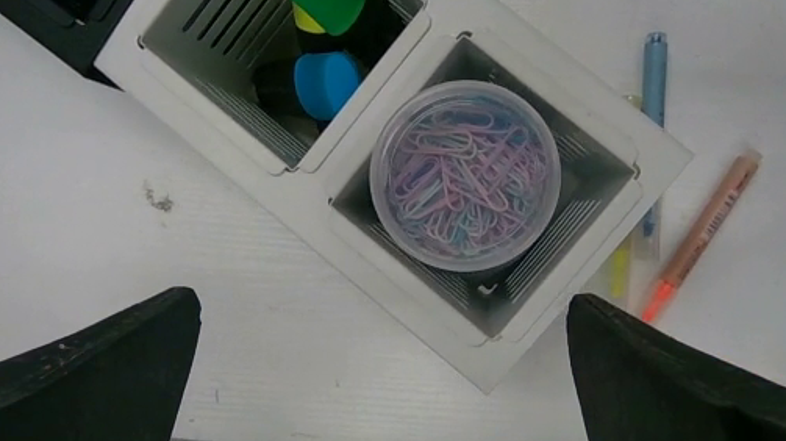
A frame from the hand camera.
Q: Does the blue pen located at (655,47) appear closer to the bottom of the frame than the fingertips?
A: no
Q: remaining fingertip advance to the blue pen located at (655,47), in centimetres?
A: 19.3 centimetres
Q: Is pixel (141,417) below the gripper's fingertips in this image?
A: yes
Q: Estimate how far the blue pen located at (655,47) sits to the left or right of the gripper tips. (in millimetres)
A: right by 136 millimetres
